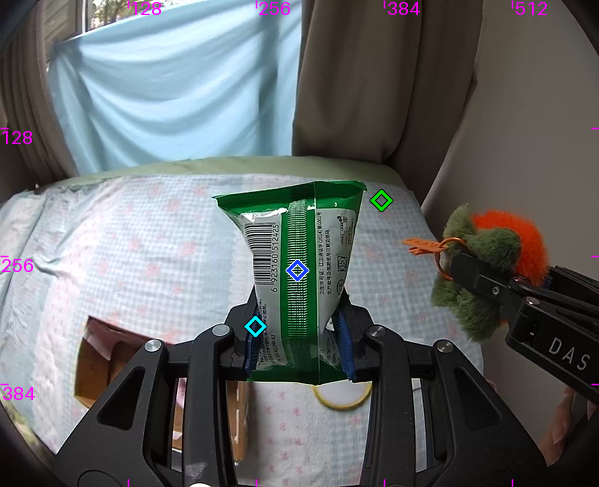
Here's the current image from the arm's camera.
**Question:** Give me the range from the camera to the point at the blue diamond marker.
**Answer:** Its depth is about 91mm.

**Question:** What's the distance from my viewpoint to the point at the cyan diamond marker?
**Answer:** The camera is 83mm from the point at the cyan diamond marker.

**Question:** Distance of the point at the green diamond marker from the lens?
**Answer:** 649mm from the camera.

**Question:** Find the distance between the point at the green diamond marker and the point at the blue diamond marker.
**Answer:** Estimated: 616mm.

